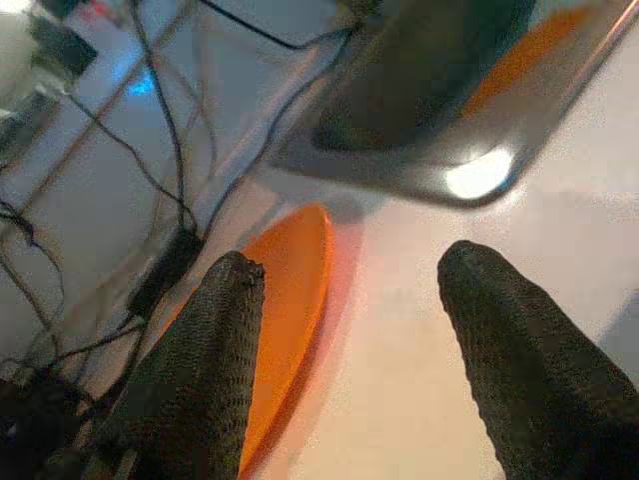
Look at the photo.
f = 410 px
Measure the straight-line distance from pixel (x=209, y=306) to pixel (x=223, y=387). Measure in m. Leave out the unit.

0.015

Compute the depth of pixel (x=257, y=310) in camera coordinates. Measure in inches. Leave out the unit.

3.8

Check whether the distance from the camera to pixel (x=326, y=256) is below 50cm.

yes

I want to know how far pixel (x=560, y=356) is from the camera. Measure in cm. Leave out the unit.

6.3

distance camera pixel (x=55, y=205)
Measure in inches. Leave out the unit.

21.0

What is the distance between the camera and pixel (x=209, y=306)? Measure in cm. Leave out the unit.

7.7

